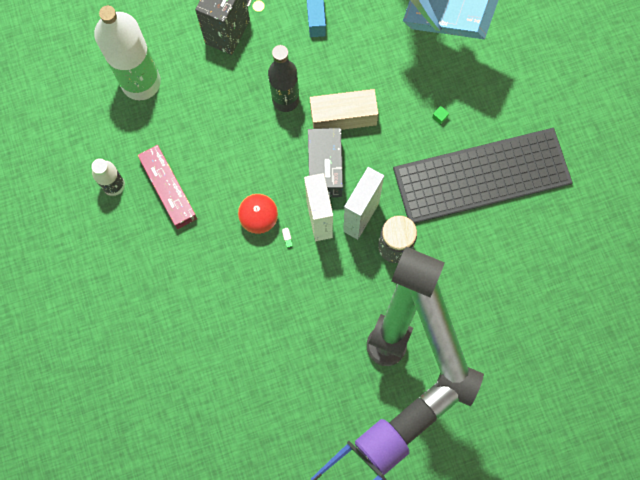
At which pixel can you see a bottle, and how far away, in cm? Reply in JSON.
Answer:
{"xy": [283, 81], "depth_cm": 184.3}

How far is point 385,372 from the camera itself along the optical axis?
1.846 meters

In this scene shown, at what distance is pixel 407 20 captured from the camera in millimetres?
1843

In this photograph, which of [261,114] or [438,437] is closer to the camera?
[438,437]

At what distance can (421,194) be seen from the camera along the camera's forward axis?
1920 mm

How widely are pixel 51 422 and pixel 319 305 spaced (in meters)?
0.587

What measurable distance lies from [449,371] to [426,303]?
0.486ft

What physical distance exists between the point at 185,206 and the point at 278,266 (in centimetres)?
23.1

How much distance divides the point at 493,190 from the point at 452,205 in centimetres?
9.3

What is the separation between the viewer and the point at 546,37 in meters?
2.024

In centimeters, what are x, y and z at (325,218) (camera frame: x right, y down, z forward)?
(1.1, -4.1, 175.9)

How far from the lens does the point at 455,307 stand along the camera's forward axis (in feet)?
6.160

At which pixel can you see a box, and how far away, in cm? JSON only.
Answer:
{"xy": [222, 22], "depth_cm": 187.8}

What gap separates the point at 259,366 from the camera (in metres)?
1.852

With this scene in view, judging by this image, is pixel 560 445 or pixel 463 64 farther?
pixel 463 64

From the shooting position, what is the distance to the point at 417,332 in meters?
1.866

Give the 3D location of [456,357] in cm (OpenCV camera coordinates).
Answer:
(22.6, 19.5, 151.1)

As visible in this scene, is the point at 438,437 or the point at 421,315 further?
the point at 438,437

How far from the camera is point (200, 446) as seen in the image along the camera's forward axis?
1814 millimetres
